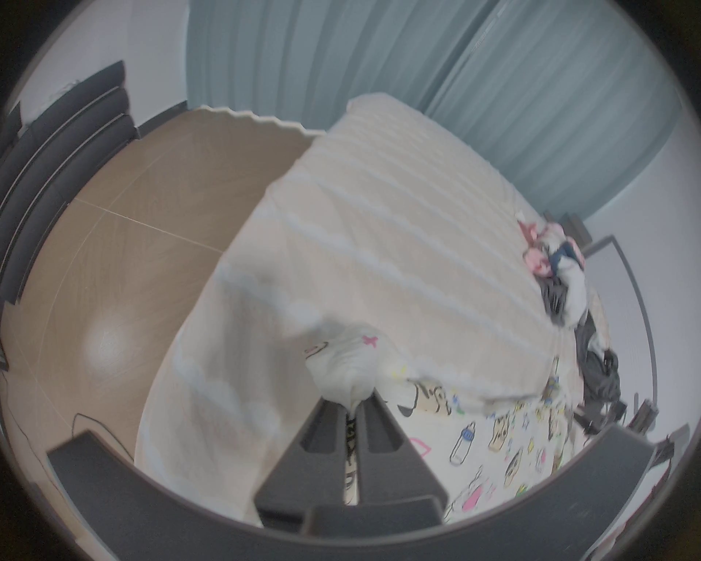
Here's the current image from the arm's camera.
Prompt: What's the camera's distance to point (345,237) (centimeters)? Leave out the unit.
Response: 18.9

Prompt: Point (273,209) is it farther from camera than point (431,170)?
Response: no

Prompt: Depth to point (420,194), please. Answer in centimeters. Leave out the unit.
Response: 28.1

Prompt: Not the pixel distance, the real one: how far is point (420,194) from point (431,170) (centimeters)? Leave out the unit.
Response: 12.7

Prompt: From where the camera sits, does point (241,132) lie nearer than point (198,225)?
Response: no

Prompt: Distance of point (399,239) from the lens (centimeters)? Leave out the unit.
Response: 21.5

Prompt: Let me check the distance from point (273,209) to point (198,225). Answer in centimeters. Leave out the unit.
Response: 61.1

